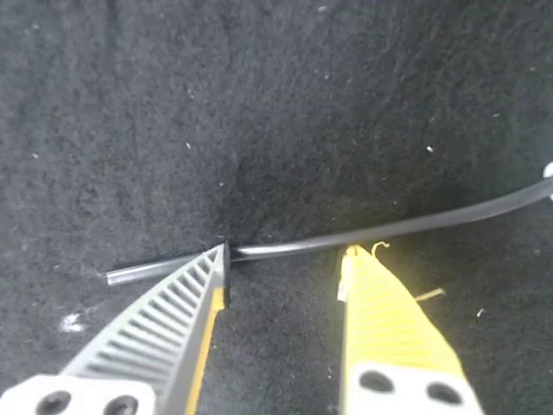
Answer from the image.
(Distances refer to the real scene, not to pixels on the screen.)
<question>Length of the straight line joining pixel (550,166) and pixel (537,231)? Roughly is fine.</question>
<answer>20 mm</answer>
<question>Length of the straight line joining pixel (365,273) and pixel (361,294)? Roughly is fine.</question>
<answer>8 mm</answer>
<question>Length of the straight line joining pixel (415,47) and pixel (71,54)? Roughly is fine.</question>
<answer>85 mm</answer>
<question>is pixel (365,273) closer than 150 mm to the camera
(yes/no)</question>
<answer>Yes</answer>
